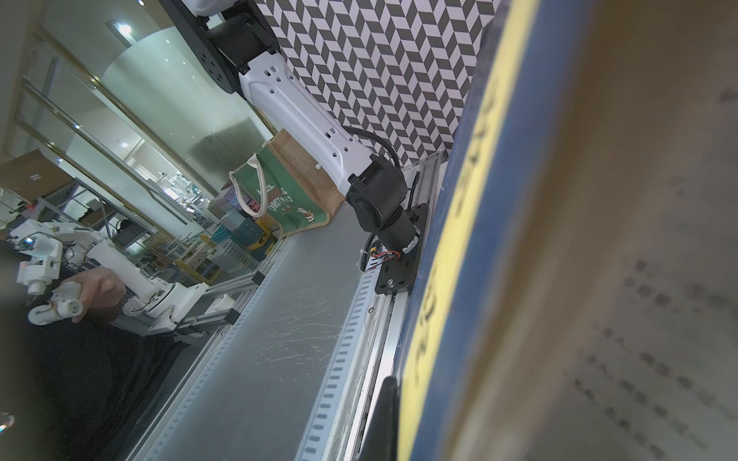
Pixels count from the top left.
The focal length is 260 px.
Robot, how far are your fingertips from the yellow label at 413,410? Around 1.0 inches, I'd say.
